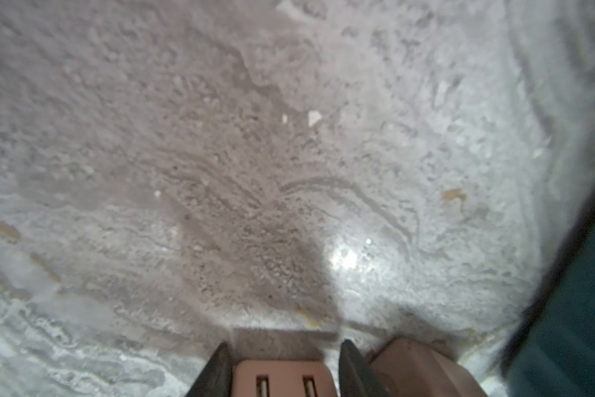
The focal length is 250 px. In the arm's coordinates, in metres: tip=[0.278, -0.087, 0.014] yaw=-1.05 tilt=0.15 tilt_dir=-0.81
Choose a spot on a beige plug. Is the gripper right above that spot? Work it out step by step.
Beige plug: at (282, 394)
Where the gripper would land: (286, 350)
Gap right in the picture ≈ -0.003 m
Gap up in the picture ≈ 0.001 m
Picture right, in the arm's axes = (cos(yaw), sin(yaw)) = (cos(-1.05), sin(-1.05)) = (0.498, -0.867)
Picture up, in the arm's axes = (-sin(yaw), cos(yaw)) = (0.867, 0.498)
Move = gap right * picture right + gap up * picture up = -0.003 * (0.498, -0.867) + 0.001 * (0.867, 0.498) = (-0.001, 0.003) m
Target = tip + move = (0.278, -0.087) + (-0.001, 0.003) = (0.277, -0.084) m
Distance to move = sqrt((-0.001)^2 + 0.003^2) = 0.003 m
Lined up (within 0.02 m)? 0.003 < 0.02, so yes
